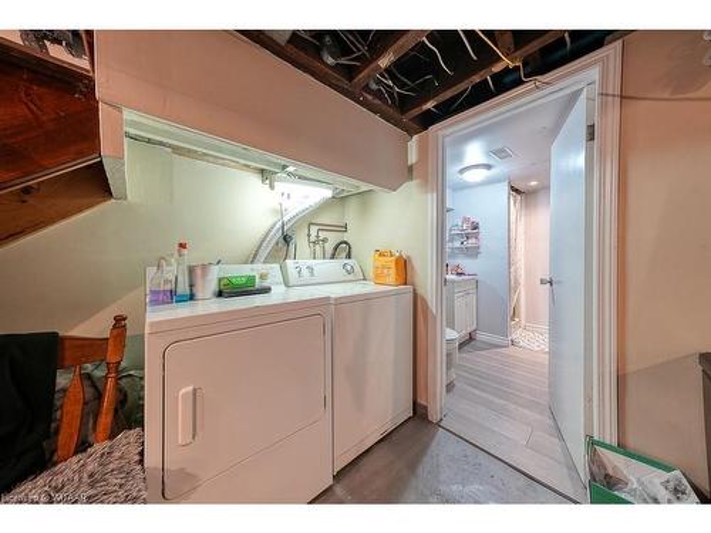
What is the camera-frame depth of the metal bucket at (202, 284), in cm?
125.6
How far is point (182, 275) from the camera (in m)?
1.22
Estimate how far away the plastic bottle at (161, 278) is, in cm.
113.6
